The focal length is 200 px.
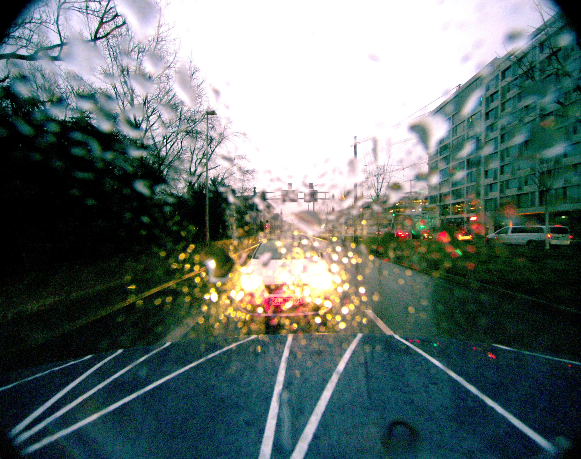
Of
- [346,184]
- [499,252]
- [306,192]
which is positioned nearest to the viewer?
[499,252]

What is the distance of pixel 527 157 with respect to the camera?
32.9 metres

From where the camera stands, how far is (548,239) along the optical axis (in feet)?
44.9

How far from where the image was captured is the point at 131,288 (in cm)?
585

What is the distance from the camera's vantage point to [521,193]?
1332 inches

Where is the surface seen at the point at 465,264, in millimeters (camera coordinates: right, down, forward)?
(7289, 1363, 8565)

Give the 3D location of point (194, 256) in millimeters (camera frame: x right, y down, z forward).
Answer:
(-4539, 1165, 9536)

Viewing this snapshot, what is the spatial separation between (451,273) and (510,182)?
4544cm

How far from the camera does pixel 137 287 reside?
5962 mm

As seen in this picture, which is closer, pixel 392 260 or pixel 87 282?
pixel 87 282

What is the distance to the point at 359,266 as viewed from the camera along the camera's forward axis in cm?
892

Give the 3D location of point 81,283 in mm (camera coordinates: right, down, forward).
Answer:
(-4586, 1137, 4454)

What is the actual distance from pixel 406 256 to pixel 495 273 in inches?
167

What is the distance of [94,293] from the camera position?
475 cm

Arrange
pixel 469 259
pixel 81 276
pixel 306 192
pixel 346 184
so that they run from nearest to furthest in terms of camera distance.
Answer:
pixel 81 276, pixel 469 259, pixel 346 184, pixel 306 192

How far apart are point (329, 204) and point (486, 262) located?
2570 centimetres

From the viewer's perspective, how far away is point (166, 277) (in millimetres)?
7151

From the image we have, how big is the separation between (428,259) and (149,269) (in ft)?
38.5

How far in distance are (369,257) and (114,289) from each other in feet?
35.9

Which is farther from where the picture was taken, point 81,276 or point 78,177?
point 78,177

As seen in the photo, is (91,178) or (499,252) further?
(499,252)

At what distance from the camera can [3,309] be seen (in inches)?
128

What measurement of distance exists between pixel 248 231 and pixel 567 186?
45.9 metres
